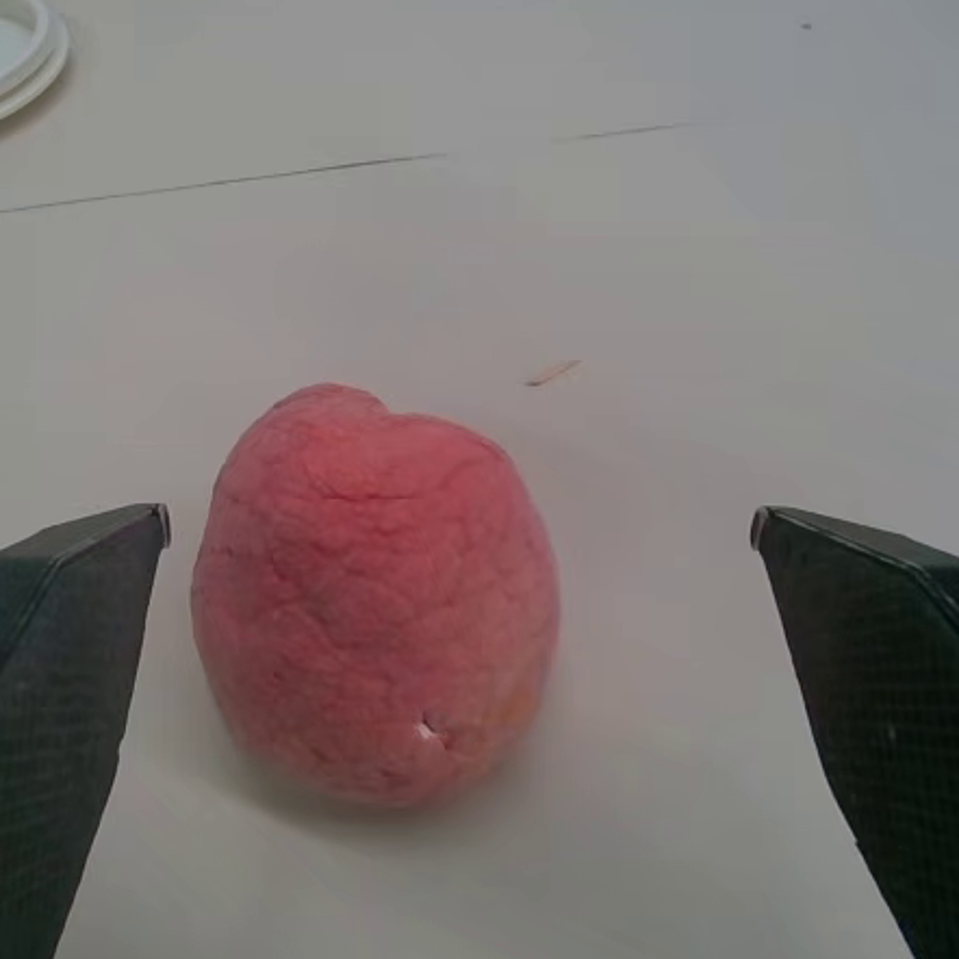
> Tell me the distance from the viewpoint to the pink peach. Report lengths in cm.
11.8
> For a two-finger grasp, how wide is the pink peach? Report lengths in cm.
5.8
